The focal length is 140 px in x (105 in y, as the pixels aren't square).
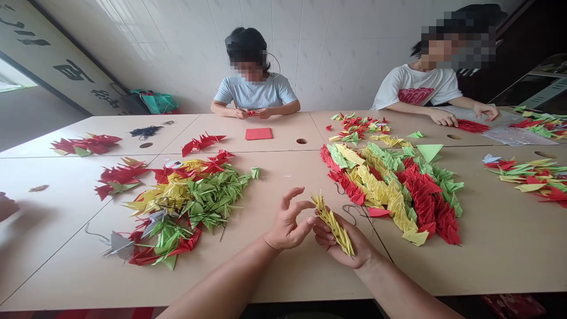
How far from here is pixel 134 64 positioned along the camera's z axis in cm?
153.4

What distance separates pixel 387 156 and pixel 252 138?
1.824 feet

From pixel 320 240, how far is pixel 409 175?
0.398 m

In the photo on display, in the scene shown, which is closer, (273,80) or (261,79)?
(261,79)

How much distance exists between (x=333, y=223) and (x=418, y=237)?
229 millimetres

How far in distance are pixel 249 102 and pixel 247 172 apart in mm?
713

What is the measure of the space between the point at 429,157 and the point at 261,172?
26.02 inches

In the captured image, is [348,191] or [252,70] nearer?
[348,191]

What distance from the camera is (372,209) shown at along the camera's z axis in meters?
0.367

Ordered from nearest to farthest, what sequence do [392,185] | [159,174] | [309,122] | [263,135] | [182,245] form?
1. [182,245]
2. [392,185]
3. [159,174]
4. [263,135]
5. [309,122]

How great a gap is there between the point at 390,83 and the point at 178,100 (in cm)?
214.3

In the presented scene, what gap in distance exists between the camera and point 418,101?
969 mm

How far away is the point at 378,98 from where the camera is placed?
915 mm

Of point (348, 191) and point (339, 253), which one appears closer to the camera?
point (339, 253)

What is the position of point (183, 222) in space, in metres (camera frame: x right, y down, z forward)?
(-0.254, 0.217, 0.368)

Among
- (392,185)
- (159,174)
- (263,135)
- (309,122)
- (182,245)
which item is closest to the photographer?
(182,245)

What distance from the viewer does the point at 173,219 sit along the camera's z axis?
368mm

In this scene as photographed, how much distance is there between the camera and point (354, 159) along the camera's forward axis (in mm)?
445

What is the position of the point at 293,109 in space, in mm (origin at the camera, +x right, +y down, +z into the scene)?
(96, -433, 892)

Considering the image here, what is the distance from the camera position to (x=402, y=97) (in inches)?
36.84

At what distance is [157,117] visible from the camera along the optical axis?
3.056 ft

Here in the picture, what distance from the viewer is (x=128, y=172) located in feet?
1.603

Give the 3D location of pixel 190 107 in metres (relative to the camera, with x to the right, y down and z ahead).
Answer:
(-1.128, -0.888, 1.769)
